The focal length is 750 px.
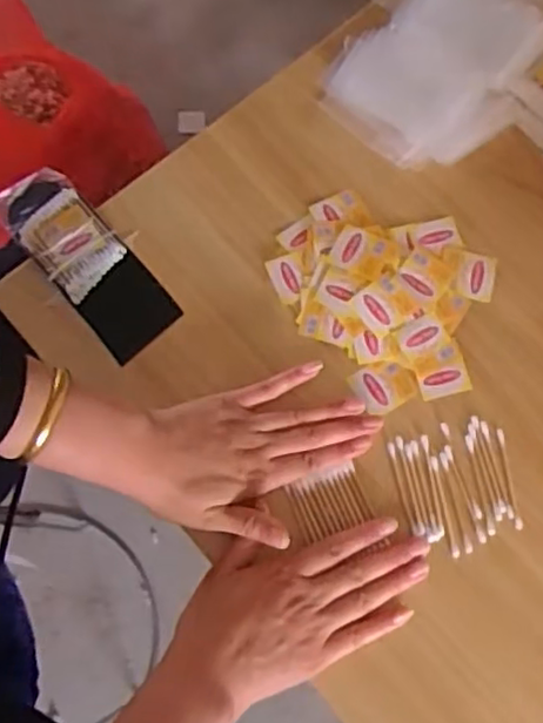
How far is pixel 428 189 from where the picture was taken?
0.609m

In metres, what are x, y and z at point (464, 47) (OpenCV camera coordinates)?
(0.158, -0.258, 0.608)

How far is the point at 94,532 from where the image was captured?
1.053 metres

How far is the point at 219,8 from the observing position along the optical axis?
124.6 cm

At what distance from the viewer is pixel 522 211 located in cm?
60.0

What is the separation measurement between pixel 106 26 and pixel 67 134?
13.33 inches

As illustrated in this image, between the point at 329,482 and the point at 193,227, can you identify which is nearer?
the point at 329,482

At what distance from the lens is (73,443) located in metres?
0.481

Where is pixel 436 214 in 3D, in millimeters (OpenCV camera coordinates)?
(134, -120, 604)

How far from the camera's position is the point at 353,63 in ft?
2.030

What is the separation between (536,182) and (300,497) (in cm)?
31.8

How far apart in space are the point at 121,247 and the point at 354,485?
0.263m

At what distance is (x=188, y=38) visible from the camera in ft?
4.101

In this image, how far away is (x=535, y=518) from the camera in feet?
1.738

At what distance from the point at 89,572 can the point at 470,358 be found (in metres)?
0.679

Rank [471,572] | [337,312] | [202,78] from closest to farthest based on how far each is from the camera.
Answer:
[471,572]
[337,312]
[202,78]

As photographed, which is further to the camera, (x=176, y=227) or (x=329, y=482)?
(x=176, y=227)

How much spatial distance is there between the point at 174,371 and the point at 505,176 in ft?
1.020

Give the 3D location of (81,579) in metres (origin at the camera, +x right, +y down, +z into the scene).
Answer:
(-0.255, 0.294, 1.034)

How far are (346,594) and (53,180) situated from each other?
39.8cm

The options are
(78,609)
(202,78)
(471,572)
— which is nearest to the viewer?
(471,572)

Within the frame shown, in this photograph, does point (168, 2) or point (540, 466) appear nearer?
point (540, 466)

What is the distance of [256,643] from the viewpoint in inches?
18.95
